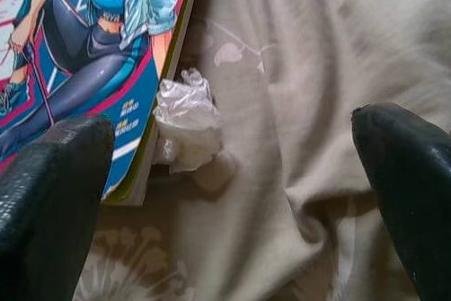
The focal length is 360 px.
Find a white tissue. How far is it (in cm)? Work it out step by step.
Position in the image: (186, 114)
Edge pixels: (187, 70), (187, 170)
Span in the image = 170 - 70 = 100 px
True span ≈ 5.2 cm
Depth = focal length · true span / span in the image = 360 · 5.2 / 100 = 18.7 cm
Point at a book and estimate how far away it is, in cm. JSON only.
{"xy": [81, 31], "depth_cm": 20.2}
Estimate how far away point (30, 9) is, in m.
0.220
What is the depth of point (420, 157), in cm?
7.1
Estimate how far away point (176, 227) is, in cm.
16.5
